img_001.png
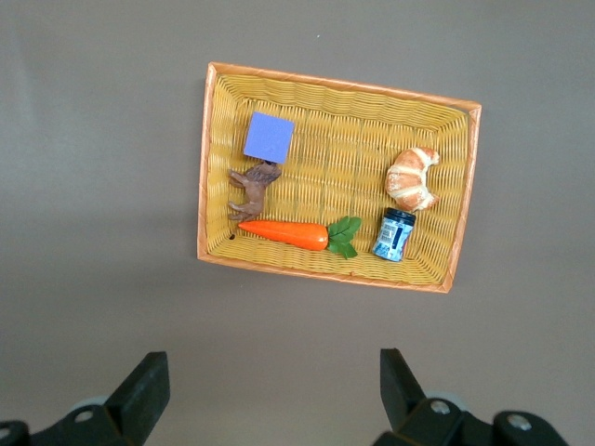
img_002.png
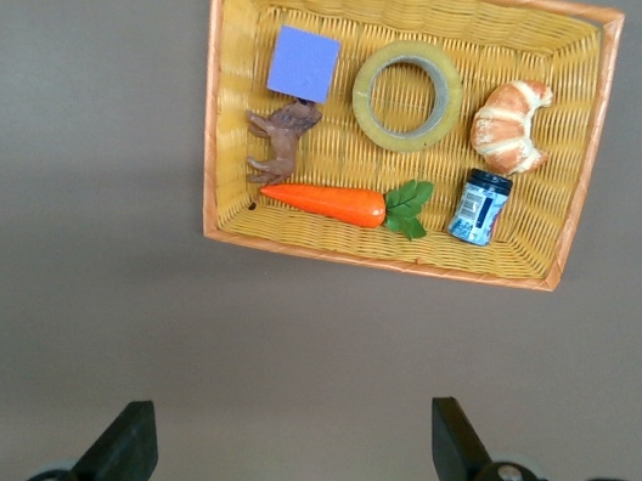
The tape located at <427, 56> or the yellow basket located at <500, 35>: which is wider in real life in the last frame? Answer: The yellow basket
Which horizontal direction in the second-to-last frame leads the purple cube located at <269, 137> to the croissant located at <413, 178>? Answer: Right
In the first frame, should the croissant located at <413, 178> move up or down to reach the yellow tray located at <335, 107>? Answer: Up
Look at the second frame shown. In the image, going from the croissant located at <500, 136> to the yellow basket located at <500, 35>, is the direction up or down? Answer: Up
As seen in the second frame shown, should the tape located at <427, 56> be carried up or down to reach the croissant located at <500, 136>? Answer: Down
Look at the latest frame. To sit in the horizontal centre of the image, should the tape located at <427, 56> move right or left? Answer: Left
